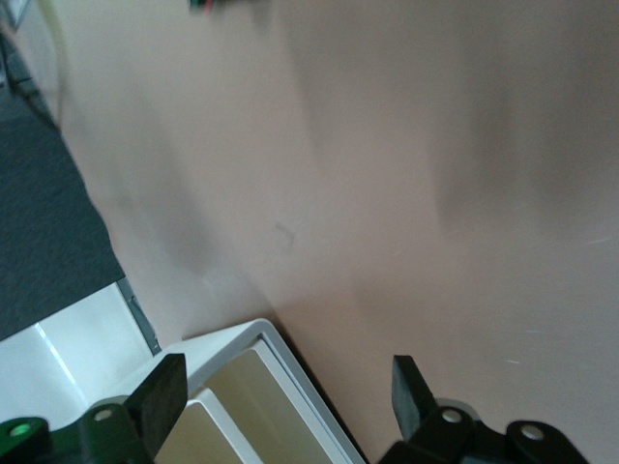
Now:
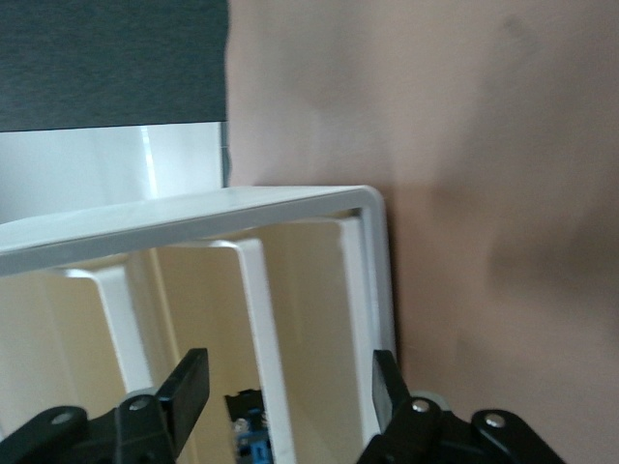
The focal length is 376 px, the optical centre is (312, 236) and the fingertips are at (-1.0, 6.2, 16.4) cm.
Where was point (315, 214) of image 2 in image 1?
[239, 349]
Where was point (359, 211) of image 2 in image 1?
[261, 335]
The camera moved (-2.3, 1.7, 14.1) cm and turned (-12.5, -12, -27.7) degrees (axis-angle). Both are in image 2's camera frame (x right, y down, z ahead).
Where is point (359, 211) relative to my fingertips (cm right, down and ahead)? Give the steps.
In image 1: (261, 335)
Lens distortion: small
With the camera's turn undone = (261, 335) rotated by (12.5, 12, 27.7) degrees = (318, 238)
Disparity in x = 318 − 359 = -41 px
Pixels from centre = 318 − 312 = 6 px
Depth = (focal length × move right − pixels from centre × move ahead) / disparity = (376 × (-2.3) − 6 × 14.1) / (-41) = (-864.8 − 84.6) / (-41) = -949.4 / (-41) = 23.2 cm
Right of the camera = (x − centre x) × depth / focal length = (359 − 312) × 23.2 / 376 = 2.9 cm
Down from the camera = (y − centre y) × depth / focal length = (211 − 236) × 23.2 / 376 = -1.5 cm
Offset = (right, down, depth) − fingertips = (2.9, -1.5, 23.2) − (-1.0, 6.2, 16.4) = (3.9, -7.7, 6.8) cm
Would the fingertips close on that exact spot? no
